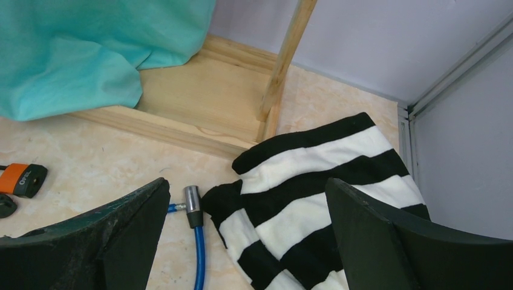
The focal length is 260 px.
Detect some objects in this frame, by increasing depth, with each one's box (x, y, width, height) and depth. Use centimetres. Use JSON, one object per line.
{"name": "orange and black device", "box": [0, 163, 48, 35], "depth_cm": 34.7}
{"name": "black and white striped cloth", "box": [202, 113, 225, 177], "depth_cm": 39.2}
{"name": "turquoise cloth", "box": [0, 0, 215, 121], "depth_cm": 40.3}
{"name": "wooden frame", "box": [71, 0, 245, 158], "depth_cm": 50.8}

